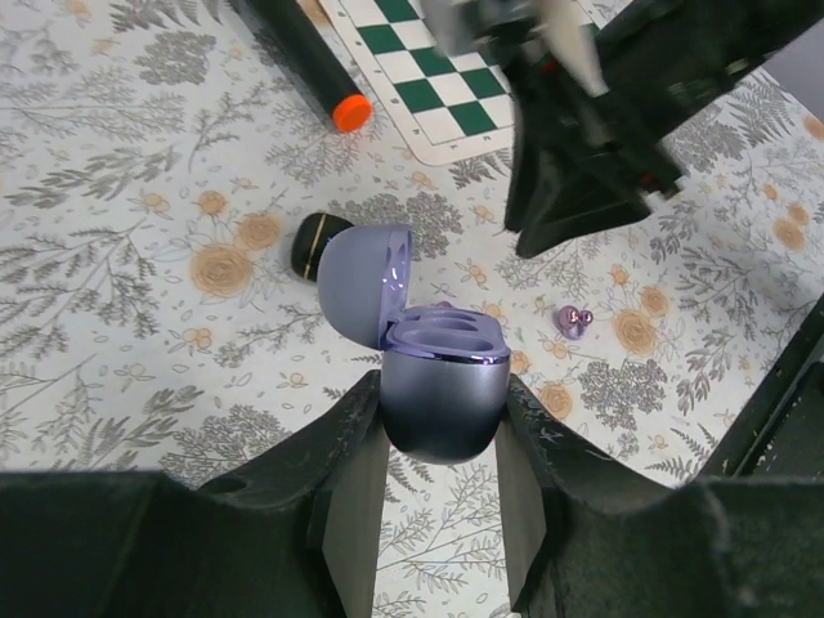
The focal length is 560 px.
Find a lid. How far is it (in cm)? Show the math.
Location: (365, 256)
Edges: (358, 342), (367, 227)
Size in pixels = sqrt((367 - 358)^2 + (342 - 227)^2) = 115 px
Physical size ≈ 2.3 cm
Depth = focal length * physical size / size in pixels = 560 * 2.3 / 115 = 11.2 cm
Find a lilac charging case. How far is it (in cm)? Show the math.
Location: (440, 344)
Edges: (363, 226), (481, 451)
Size in pixels = sqrt((481 - 363)^2 + (451 - 226)^2) = 254 px
Physical size ≈ 5.2 cm
Depth = focal length * physical size / size in pixels = 560 * 5.2 / 254 = 11.5 cm
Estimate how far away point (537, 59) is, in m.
0.231
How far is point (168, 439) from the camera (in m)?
0.323
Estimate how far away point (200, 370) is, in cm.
34.5
